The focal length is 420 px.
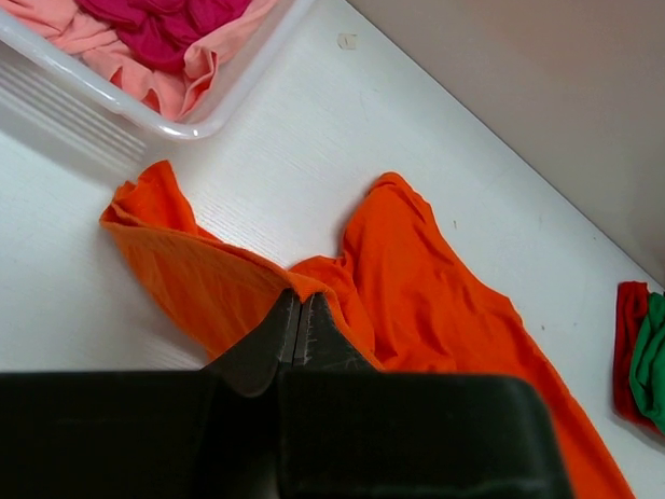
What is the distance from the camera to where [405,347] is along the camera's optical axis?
0.46m

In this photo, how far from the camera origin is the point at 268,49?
34.7 centimetres

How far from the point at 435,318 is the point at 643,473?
48.7 cm

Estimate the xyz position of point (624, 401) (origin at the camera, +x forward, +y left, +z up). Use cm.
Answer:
(66.1, -45.3, -23.6)

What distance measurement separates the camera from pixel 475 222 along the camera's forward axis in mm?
578

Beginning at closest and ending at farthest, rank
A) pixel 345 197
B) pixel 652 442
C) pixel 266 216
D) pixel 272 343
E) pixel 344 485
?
pixel 344 485 < pixel 272 343 < pixel 266 216 < pixel 345 197 < pixel 652 442

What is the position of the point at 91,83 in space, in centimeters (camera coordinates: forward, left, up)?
(28.2, 16.5, 11.4)

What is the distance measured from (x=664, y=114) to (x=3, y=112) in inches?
27.14

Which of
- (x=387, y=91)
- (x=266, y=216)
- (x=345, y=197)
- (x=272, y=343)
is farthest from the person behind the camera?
(x=387, y=91)

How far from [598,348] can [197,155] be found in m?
0.65

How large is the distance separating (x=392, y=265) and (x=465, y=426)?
0.45 meters

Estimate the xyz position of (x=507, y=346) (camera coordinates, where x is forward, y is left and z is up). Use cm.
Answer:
(54.6, -22.4, -12.5)

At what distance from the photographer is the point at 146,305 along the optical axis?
36.5cm

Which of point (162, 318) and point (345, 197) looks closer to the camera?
point (162, 318)

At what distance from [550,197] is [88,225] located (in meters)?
0.63

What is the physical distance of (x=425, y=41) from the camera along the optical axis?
1.795ft

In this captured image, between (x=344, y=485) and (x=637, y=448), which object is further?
(x=637, y=448)

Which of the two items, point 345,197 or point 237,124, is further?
point 345,197

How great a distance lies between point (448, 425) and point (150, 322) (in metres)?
0.38

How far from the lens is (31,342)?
0.32 meters

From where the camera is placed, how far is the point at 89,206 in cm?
35.7

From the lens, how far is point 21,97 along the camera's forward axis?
346mm

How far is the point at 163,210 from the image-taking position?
365mm
